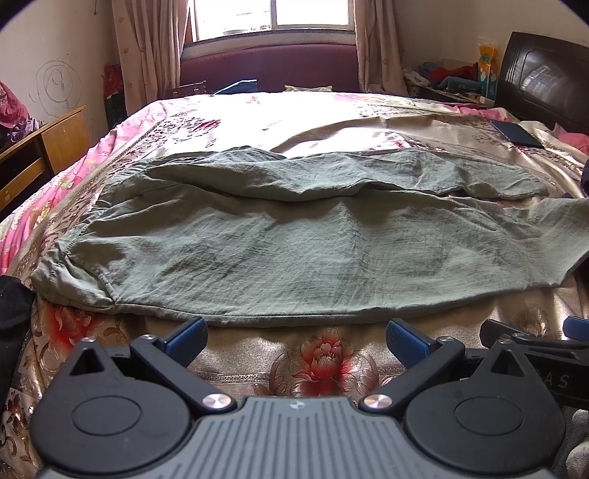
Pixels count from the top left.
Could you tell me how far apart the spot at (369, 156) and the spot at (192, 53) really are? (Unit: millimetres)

~2165 mm

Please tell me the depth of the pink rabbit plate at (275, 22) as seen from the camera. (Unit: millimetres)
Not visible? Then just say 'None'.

None

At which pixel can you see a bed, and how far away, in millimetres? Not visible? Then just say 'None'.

(320, 365), 183 mm

